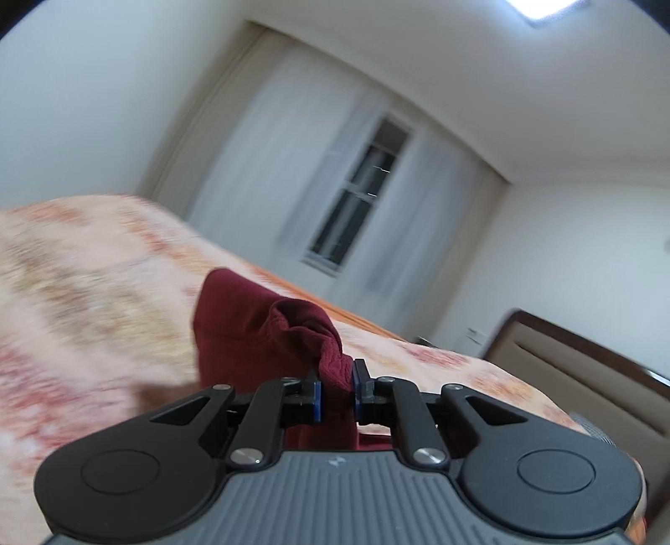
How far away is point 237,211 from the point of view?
8.310 ft

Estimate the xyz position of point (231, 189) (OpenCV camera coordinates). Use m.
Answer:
(-0.916, -0.871, 2.482)

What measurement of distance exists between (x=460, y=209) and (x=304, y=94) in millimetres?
1902

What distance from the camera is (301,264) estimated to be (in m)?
2.751

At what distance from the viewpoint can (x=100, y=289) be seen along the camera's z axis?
0.324m

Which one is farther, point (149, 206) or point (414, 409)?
point (149, 206)

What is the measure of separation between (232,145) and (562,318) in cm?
292.3

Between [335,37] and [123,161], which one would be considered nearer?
[123,161]

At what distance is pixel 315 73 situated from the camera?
2367 mm

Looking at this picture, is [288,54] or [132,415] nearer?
[132,415]

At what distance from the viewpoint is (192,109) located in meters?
2.191

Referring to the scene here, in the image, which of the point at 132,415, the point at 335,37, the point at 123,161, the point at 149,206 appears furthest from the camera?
the point at 335,37

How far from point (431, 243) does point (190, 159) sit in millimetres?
2396

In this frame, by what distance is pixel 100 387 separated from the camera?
0.680 ft

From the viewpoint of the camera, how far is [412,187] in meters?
2.811

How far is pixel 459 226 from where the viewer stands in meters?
2.974

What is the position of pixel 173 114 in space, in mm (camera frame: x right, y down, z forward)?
(-1384, -1480, 2052)

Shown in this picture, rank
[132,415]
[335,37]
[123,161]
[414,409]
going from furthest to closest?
[335,37] → [123,161] → [132,415] → [414,409]

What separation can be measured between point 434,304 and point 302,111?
7.413 ft

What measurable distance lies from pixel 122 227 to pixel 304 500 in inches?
26.07

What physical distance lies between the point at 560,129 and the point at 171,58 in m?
2.972

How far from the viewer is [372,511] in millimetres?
44

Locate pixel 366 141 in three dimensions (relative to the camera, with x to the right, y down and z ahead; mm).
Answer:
(261, -1363, 2631)
